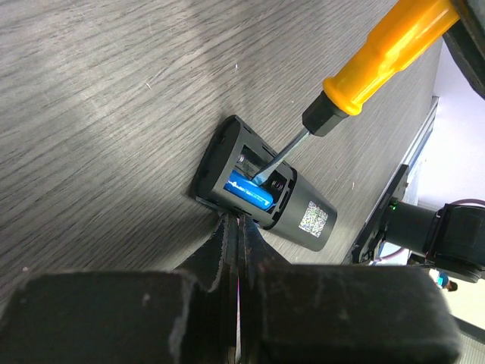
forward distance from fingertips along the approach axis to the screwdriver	1.8 centimeters.
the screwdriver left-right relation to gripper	Right.
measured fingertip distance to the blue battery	2.2 centimeters.
